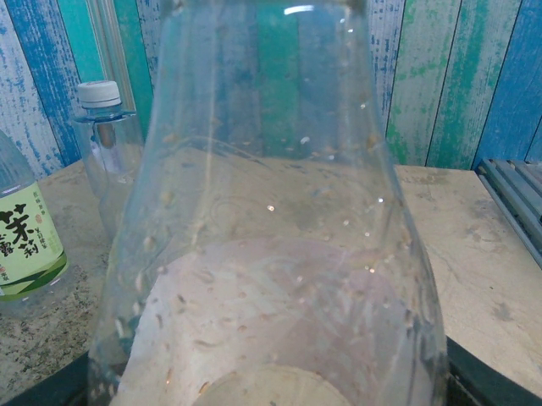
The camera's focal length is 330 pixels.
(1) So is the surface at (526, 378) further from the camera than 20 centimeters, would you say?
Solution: Yes
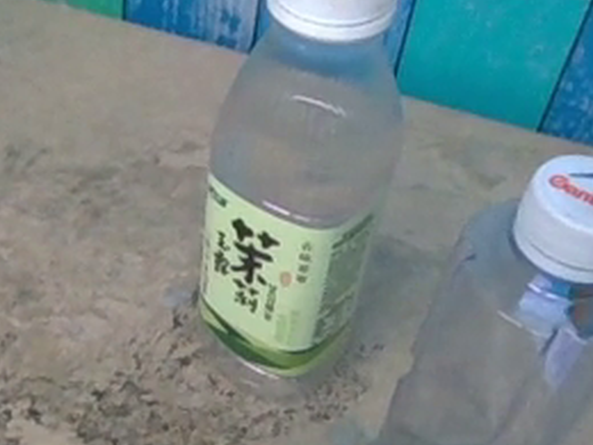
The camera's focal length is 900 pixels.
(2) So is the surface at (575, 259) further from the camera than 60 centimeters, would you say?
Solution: No
